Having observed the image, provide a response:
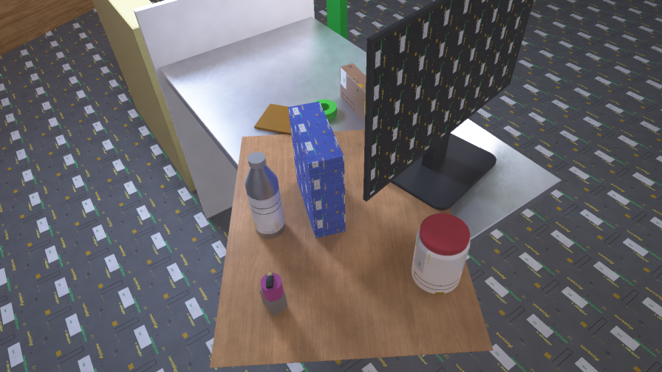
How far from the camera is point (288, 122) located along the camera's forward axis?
114.0 centimetres

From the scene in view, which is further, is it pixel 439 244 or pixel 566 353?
pixel 566 353

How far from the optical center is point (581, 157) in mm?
2021

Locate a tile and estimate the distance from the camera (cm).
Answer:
(275,119), 115.0 cm

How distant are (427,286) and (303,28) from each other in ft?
3.398

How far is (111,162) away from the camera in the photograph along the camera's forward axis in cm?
210.5

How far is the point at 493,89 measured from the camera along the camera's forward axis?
1.010m

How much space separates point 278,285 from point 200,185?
108.4cm

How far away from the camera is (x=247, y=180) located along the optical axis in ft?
2.633

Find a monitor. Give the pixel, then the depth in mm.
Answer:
(436, 94), 816 mm

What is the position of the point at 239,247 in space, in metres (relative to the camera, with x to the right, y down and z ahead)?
(-0.175, 0.119, 0.879)

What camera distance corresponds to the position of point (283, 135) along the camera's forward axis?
3.659 feet

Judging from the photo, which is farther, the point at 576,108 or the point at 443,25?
the point at 576,108

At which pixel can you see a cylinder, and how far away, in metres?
[275, 289], 0.727 metres

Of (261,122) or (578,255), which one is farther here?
(578,255)

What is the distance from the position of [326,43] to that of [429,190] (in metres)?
0.694

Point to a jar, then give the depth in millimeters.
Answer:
[440, 253], 712 millimeters

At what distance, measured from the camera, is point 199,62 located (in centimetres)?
137.6

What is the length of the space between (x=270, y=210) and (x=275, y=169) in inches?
8.35

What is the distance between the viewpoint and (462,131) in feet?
3.627

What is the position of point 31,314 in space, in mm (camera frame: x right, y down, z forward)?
(-1025, 441, 1564)
